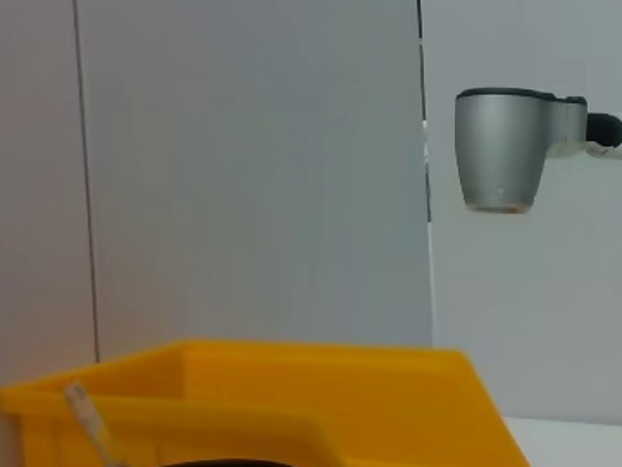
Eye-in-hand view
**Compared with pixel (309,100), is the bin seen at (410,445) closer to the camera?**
yes

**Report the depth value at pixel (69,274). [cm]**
Somewhere near 55.6 centimetres.

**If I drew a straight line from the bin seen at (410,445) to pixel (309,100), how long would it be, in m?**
0.298 metres or so.

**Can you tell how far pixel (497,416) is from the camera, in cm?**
I'd estimate 52.3 centimetres.

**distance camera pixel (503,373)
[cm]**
Close to 88.1 centimetres.

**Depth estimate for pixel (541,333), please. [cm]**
I'd estimate 86.2 centimetres.

